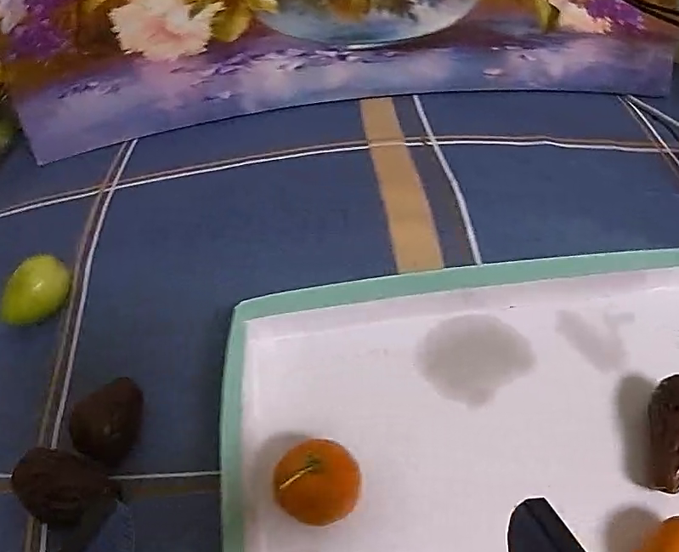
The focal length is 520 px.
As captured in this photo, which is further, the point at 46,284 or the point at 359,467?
the point at 46,284

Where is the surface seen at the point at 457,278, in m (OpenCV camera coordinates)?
(0.058, 0.000, 0.253)

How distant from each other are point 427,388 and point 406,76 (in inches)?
10.68

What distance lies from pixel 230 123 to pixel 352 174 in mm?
130

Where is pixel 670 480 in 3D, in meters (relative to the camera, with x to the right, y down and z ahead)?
(0.146, 0.082, 0.180)

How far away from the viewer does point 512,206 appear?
0.312 m

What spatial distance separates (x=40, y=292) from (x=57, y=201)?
0.401ft

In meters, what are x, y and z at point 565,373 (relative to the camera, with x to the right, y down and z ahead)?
(0.113, 0.045, 0.238)

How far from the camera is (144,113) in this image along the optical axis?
0.402 metres

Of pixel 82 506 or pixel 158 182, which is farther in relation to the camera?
pixel 158 182

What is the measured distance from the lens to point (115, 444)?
0.216 meters

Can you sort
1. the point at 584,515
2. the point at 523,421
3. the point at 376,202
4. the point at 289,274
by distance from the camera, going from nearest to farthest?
1. the point at 584,515
2. the point at 523,421
3. the point at 289,274
4. the point at 376,202

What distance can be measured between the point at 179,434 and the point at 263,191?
6.72 inches

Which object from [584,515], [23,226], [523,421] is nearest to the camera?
[584,515]

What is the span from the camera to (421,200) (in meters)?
0.317

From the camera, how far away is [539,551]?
85mm

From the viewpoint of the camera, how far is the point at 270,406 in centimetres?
24.0

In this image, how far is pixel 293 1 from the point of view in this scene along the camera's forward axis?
360 mm

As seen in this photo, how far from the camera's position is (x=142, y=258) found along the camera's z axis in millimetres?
314

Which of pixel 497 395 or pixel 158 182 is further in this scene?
pixel 158 182

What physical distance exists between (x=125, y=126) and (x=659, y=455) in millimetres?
440

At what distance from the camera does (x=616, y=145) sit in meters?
0.359

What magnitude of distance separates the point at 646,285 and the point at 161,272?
0.287 meters
